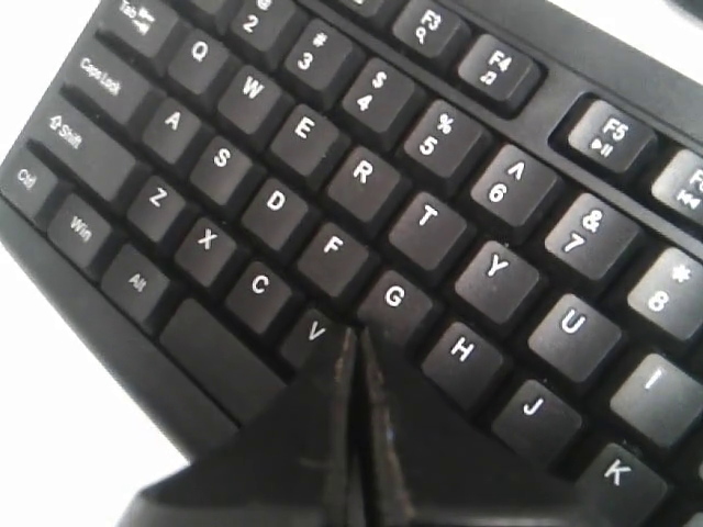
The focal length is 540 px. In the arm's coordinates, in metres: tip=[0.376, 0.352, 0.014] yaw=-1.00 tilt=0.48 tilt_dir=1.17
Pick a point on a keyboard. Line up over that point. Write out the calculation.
Keyboard: pixel (237, 176)
Going straight down, the gripper lands at: (365, 386)
Error right in the picture ≈ -0.035 m
Error up in the picture ≈ 0.050 m
Picture right, in the arm's axes = (cos(yaw), sin(yaw)) = (cos(-1.00), sin(-1.00)) = (0.540, -0.841)
Picture up, in the arm's axes = (-sin(yaw), cos(yaw)) = (0.841, 0.540)
Move = error right * picture right + error up * picture up = -0.035 * (0.540, -0.841) + 0.050 * (0.841, 0.540) = (0.023, 0.056) m
Goal = tip + move = (0.376, 0.352) + (0.023, 0.056) = (0.399, 0.408) m
Distance to move = sqrt(0.023^2 + 0.056^2) = 0.061 m
Lined up before the move (within 0.02 m)? 0.061 >= 0.02, so no
